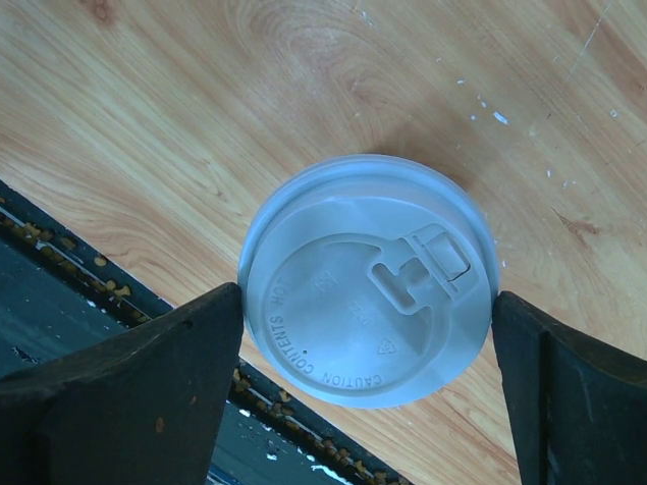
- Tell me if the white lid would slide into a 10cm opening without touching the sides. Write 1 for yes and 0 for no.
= 1
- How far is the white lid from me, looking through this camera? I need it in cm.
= 13.3
